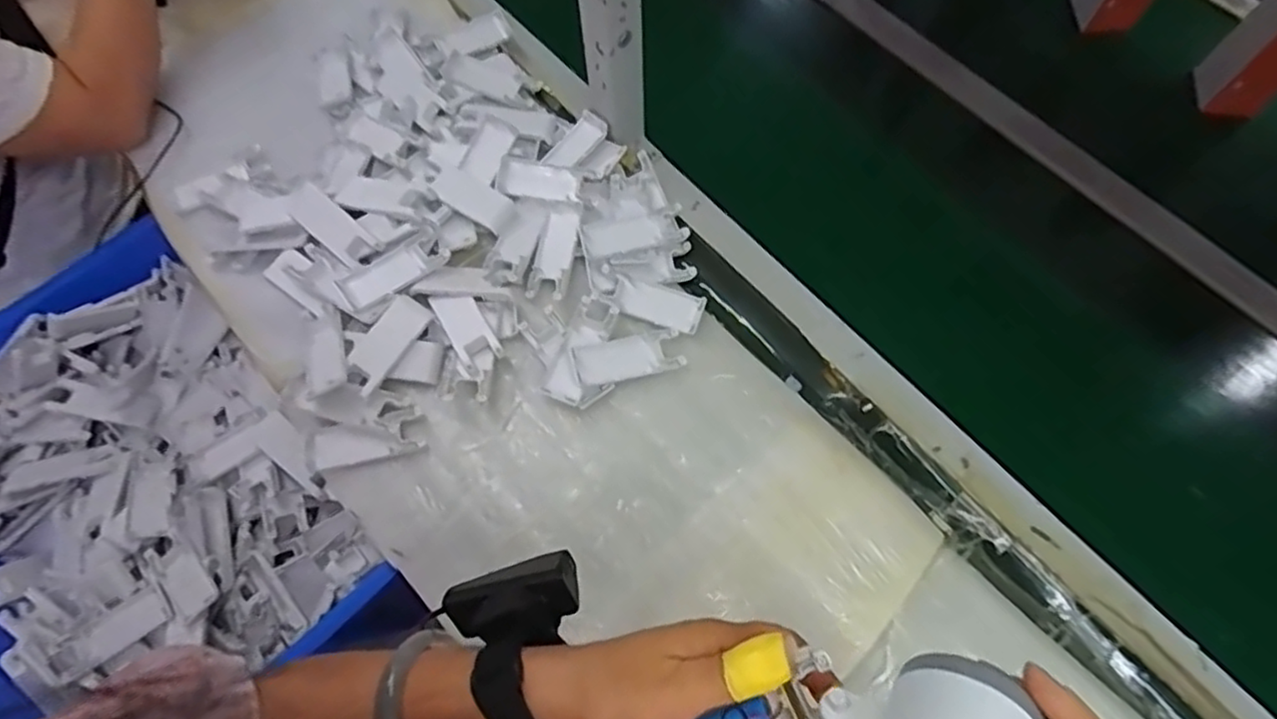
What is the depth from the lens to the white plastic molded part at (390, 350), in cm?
61.1
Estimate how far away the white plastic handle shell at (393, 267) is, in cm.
63.7
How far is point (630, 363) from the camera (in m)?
0.615
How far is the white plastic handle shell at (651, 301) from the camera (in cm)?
64.4
